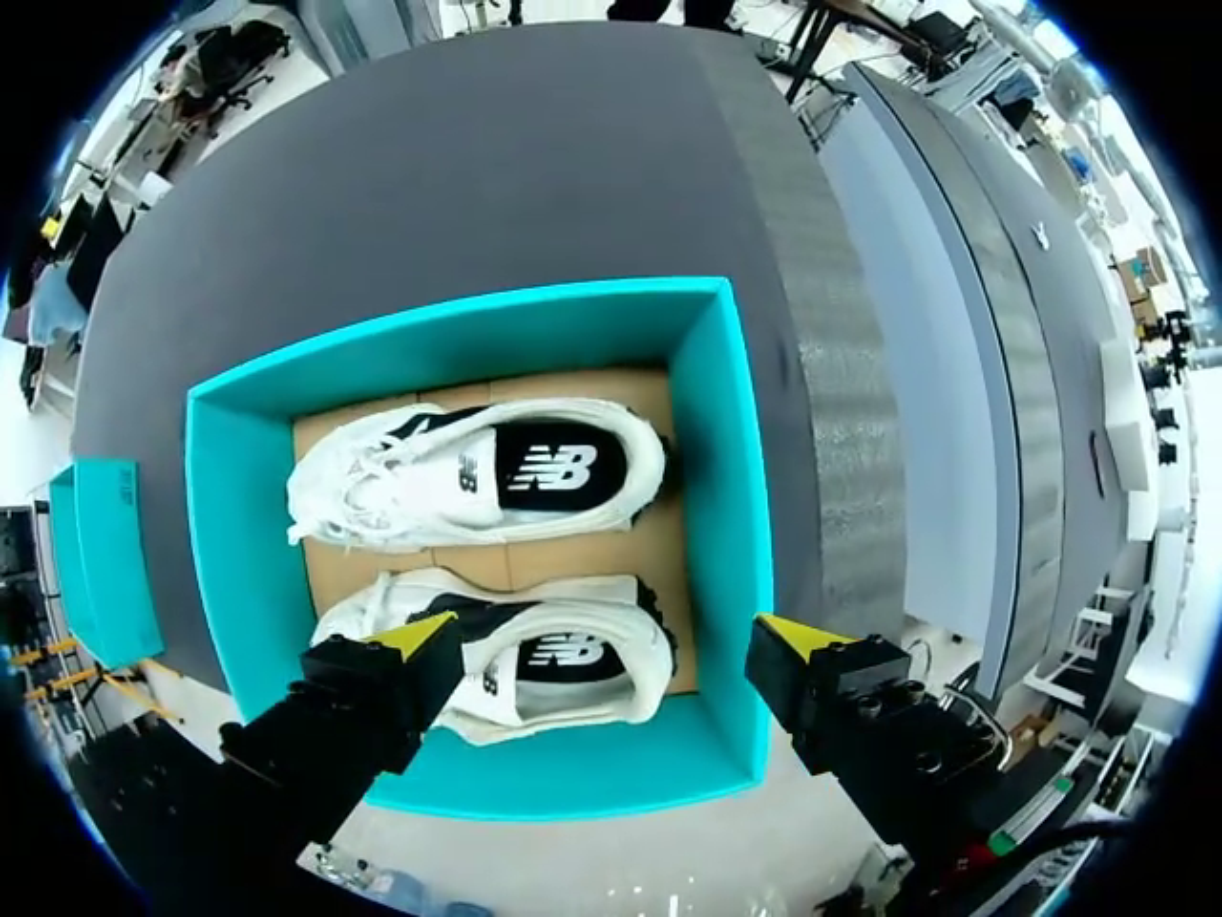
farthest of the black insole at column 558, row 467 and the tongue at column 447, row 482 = black insole
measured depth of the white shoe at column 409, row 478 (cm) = 22
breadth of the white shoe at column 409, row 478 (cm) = 8
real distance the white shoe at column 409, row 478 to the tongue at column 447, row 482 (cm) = 3
